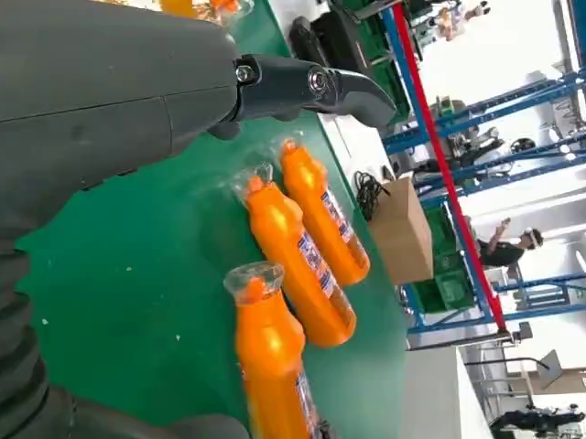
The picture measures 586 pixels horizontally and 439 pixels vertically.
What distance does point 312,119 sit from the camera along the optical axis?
33.99 inches

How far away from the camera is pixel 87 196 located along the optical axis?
0.346m

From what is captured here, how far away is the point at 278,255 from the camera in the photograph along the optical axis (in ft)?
1.699

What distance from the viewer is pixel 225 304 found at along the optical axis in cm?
45.7
